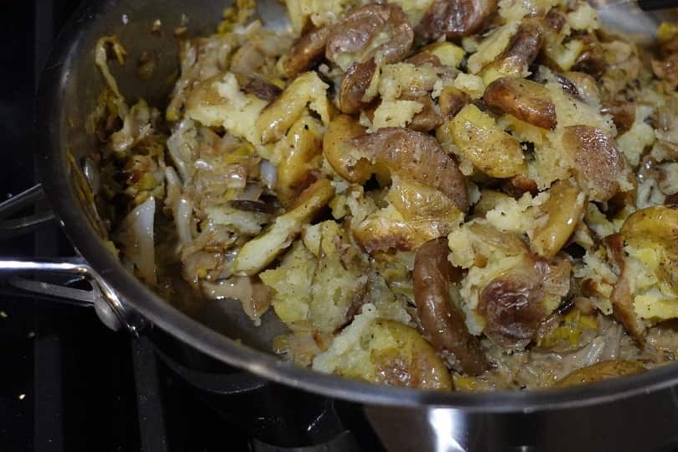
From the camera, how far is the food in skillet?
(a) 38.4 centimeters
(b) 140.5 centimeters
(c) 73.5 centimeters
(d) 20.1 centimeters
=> a
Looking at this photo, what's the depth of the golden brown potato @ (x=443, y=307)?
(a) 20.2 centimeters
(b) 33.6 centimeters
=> b
